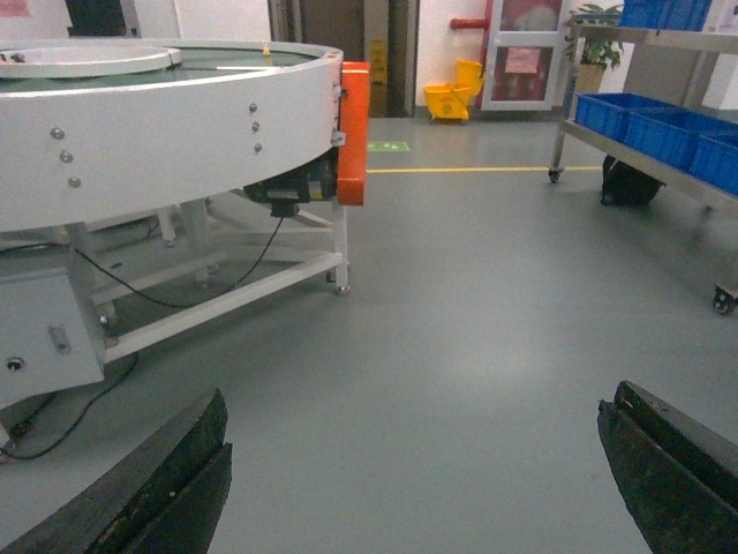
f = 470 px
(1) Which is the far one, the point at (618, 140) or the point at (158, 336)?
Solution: The point at (618, 140).
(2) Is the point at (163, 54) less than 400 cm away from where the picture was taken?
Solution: Yes.
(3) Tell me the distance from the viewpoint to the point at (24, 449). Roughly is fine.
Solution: ~118 cm.
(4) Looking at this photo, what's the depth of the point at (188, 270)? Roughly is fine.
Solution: ~168 cm.
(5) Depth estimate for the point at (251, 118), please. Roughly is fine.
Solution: ~108 cm.
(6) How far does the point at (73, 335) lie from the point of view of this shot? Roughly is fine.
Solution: ~108 cm.
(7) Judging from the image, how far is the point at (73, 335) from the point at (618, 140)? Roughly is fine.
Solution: ~249 cm.
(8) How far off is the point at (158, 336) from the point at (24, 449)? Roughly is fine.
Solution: ~42 cm.
